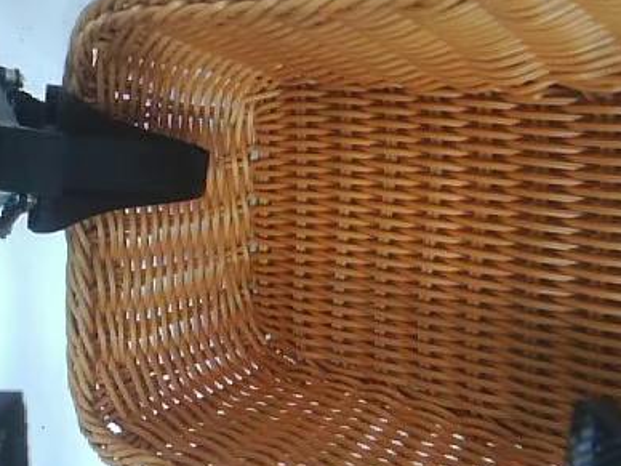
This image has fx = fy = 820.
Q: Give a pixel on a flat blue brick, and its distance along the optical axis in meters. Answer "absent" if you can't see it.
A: absent
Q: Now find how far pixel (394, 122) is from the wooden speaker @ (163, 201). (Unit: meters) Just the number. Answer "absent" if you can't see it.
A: absent
